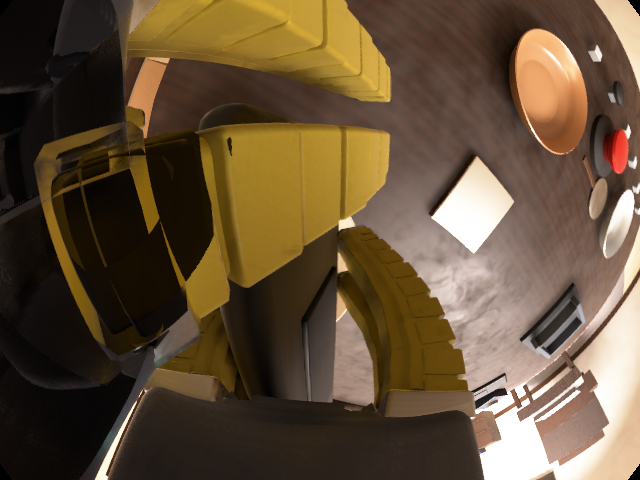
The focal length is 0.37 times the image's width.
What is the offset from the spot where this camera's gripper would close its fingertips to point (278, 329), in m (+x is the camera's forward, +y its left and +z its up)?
(-0.082, 0.014, -0.013)

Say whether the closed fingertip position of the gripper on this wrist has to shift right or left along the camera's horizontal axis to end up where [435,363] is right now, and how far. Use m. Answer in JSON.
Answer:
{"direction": "right", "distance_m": 0.032}

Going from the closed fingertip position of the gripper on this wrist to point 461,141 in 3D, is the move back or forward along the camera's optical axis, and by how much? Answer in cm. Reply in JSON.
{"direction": "forward", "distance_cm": 6.2}

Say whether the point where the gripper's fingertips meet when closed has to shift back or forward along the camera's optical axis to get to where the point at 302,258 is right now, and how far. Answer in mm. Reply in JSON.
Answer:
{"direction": "back", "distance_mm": 66}

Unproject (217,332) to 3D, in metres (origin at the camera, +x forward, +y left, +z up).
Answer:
(0.070, 0.035, -0.031)

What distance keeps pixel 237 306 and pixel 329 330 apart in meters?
0.08

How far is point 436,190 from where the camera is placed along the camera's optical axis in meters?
0.24

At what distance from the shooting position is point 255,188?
20 mm

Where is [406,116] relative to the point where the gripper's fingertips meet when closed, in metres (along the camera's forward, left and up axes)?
(0.056, -0.085, 0.136)

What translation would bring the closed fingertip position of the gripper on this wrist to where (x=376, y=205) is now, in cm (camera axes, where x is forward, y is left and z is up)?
(10.2, -6.0, 5.0)

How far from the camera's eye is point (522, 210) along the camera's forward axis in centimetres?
23.6

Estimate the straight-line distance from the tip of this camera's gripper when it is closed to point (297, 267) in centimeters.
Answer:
7.0

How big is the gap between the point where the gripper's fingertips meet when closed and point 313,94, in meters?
0.16

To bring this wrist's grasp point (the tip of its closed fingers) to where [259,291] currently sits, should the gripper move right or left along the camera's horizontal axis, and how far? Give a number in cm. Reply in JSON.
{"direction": "left", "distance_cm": 1.7}

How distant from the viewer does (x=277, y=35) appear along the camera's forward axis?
0.02 metres

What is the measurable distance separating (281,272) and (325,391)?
115 millimetres

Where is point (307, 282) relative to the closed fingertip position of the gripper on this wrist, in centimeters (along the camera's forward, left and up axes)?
(-5.8, 0.6, -0.3)

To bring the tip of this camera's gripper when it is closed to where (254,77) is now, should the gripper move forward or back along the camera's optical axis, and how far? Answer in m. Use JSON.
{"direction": "forward", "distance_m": 0.043}

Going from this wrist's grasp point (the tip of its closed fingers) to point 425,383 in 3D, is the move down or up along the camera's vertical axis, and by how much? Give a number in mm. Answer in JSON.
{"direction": "down", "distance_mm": 26}

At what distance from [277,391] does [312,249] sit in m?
0.06
